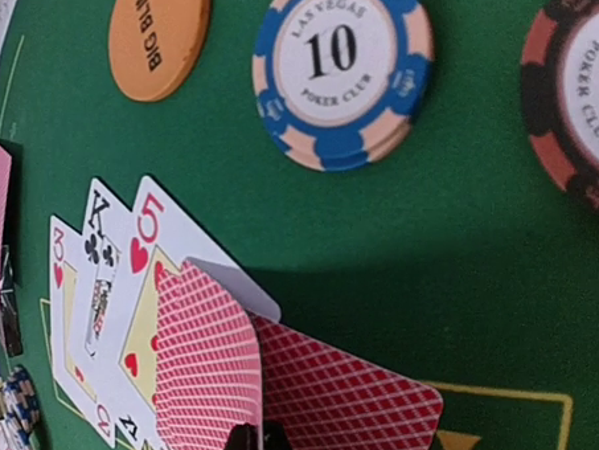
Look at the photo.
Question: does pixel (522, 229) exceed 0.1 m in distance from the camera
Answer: nope

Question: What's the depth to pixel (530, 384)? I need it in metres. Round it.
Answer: 0.07 m

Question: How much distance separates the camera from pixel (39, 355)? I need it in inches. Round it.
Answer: 8 in

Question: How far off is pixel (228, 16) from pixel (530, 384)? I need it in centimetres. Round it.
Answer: 11 cm

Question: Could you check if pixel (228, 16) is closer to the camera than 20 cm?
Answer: yep

